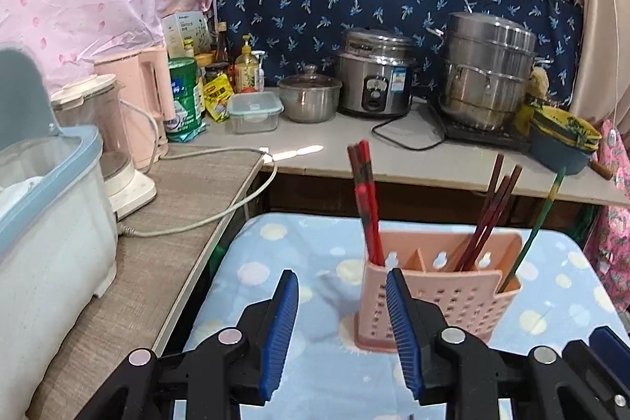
Width across the rice cooker at 375,60, please. Answer: approximately 226 mm
I'm wondering how far the dish rack at 468,300 is from the rice cooker at 375,60. Answer: approximately 723 mm
Work out how far the rice cooker at 375,60 is from the camera's viewpoint. Answer: approximately 825 mm
